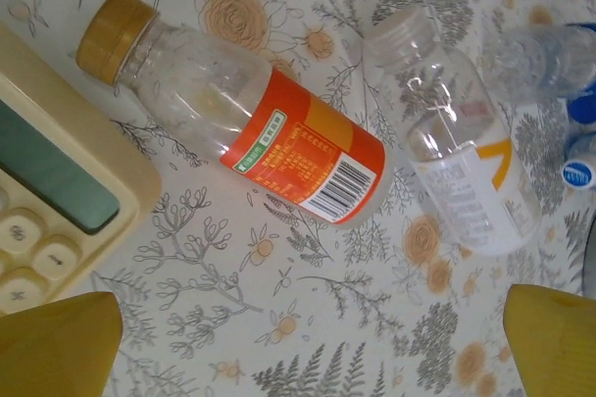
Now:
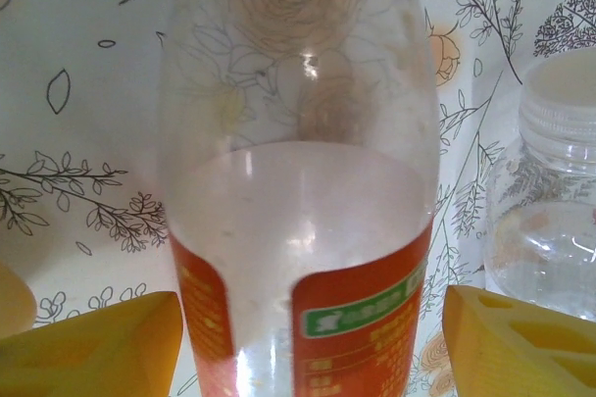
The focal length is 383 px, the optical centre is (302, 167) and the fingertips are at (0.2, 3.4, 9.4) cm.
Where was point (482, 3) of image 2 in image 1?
[332, 13]
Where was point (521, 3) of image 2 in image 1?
[354, 8]
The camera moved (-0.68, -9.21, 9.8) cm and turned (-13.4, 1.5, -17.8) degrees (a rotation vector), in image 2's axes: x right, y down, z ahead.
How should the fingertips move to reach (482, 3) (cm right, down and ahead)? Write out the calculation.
Match in image 1: (332, 13)
Lens distortion: small
With the camera's turn undone = (332, 13) rotated by (13.4, -1.5, 17.8) degrees = (392, -84)
Parallax in x = 392 - 482 = -90 px
Pixels from centre = 392 - 302 = 90 px
Depth = (focal length * move right - pixels from centre * move ahead) / parallax = (383 * (-0.68) - 90 * 9.8) / (-90) = (-260.44 - 882) / (-90) = -1142.44 / (-90) = 12.7 cm
Right of the camera = (x - centre x) * depth / focal length = (482 - 302) * 12.7 / 383 = 6.0 cm
Down from the camera = (y - centre y) * depth / focal length = (3 - 167) * 12.7 / 383 = -5.4 cm
Offset = (right, down, depth) - fingertips = (6.0, -5.4, 12.7) - (0.2, 3.4, 9.4) = (5.8, -8.8, 3.3) cm
If I closed now, would that point be between the fingertips? no
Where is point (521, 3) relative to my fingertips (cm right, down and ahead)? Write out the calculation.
Match in image 1: (354, 8)
Lens distortion: small
With the camera's turn undone = (354, 8) rotated by (13.4, -1.5, 17.8) degrees = (417, -81)
Parallax in x = 417 - 521 = -104 px
Pixels from centre = 417 - 302 = 115 px
Depth = (focal length * move right - pixels from centre * move ahead) / parallax = (383 * (-0.68) - 115 * 9.8) / (-104) = (-260.44 - 1127) / (-104) = -1387.44 / (-104) = 13.3 cm
Right of the camera ~ 7.7 cm
Down from the camera ~ -5.8 cm
Offset = (right, down, depth) - fingertips = (7.7, -5.8, 13.3) - (0.2, 3.4, 9.4) = (7.5, -9.2, 3.9) cm
If I closed now, would that point be between the fingertips? no
